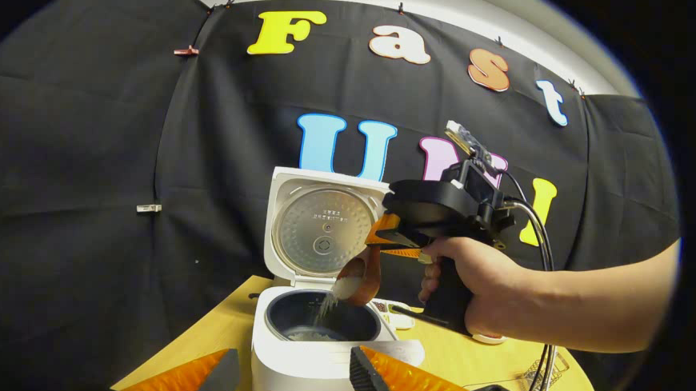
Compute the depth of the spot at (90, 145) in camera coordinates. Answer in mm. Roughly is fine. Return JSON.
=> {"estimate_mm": 426}
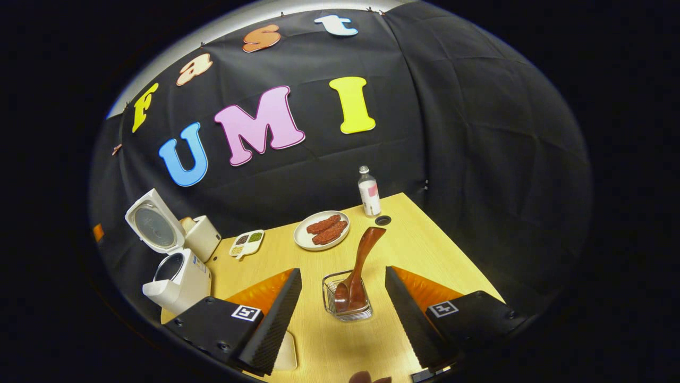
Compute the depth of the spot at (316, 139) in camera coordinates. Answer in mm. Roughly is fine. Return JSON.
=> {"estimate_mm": 690}
